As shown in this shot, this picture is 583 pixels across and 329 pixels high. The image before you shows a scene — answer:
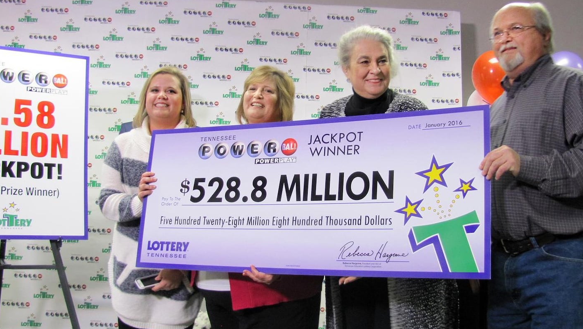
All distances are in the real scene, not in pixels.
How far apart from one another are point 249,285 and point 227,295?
12 cm

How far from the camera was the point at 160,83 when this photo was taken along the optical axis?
201 cm

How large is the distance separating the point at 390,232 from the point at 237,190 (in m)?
0.56

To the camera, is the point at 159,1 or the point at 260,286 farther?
the point at 159,1

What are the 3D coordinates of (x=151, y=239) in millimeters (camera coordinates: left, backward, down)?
(533, -1681, 282)

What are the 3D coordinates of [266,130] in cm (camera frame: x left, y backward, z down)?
(9, -164, -13)

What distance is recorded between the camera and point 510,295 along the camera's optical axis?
1.48 m

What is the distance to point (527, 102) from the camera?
1.51m

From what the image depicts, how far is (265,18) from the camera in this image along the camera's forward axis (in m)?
3.65

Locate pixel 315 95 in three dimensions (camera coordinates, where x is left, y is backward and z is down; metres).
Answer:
(-0.19, -3.61, -0.55)

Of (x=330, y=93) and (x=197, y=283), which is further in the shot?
(x=330, y=93)

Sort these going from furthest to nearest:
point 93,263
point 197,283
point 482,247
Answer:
1. point 93,263
2. point 197,283
3. point 482,247

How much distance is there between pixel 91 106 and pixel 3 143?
1.38 meters

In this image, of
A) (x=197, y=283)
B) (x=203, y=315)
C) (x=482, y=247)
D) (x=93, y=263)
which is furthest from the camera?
(x=93, y=263)

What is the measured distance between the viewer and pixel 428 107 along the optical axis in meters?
3.65

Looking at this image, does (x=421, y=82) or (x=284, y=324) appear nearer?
(x=284, y=324)

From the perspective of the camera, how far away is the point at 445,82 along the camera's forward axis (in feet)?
12.0

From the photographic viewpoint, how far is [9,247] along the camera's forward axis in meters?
3.35

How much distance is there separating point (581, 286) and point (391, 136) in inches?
28.0

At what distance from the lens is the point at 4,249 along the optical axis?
2327mm

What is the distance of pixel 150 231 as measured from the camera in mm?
1689

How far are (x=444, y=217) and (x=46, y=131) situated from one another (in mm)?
1955

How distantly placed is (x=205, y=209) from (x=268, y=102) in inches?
19.3
